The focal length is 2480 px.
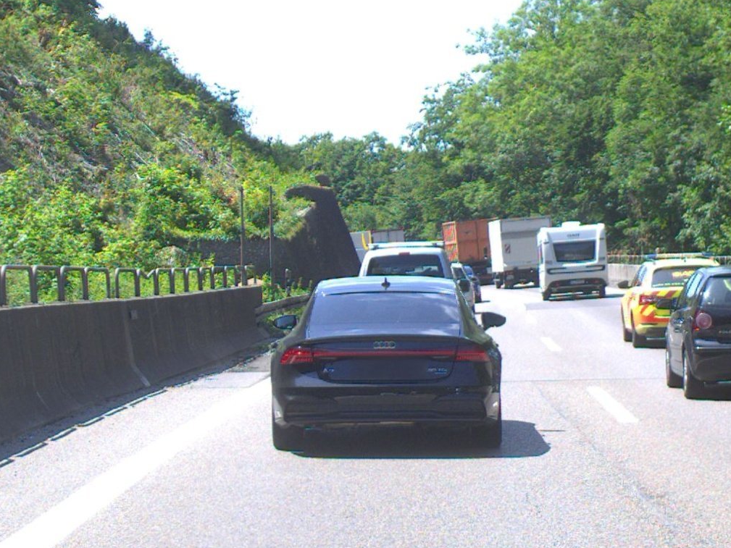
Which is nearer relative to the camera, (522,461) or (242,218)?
(522,461)

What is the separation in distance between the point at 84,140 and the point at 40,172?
4985mm

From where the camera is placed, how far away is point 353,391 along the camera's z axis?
1909 cm

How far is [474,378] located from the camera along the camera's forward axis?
62.9 ft

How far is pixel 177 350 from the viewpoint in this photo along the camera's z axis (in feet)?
113

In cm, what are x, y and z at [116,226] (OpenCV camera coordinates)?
(-624, -119, 6203)

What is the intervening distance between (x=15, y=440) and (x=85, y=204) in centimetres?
4163

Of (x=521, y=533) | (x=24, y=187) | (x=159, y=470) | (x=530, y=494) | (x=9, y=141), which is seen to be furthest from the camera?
(x=9, y=141)

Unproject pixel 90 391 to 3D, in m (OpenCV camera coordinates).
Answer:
(-2.88, 1.23, 26.04)

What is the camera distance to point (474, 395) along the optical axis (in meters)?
19.1

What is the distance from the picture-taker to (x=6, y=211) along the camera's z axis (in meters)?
60.0

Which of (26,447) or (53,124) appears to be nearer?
(26,447)

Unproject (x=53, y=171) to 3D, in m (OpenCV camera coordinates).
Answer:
(-8.41, -2.76, 66.82)

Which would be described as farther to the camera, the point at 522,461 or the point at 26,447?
the point at 26,447

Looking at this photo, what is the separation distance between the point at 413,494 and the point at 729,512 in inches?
96.7

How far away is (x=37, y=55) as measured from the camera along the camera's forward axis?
7813 cm

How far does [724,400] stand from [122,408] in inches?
257

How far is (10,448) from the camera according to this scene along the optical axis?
20.3 metres

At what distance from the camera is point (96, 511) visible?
612 inches

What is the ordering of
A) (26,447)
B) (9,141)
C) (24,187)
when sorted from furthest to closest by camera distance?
(9,141) > (24,187) > (26,447)

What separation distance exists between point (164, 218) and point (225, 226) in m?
7.12

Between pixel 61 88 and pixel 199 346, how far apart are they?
3834 cm

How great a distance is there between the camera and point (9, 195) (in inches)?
2354
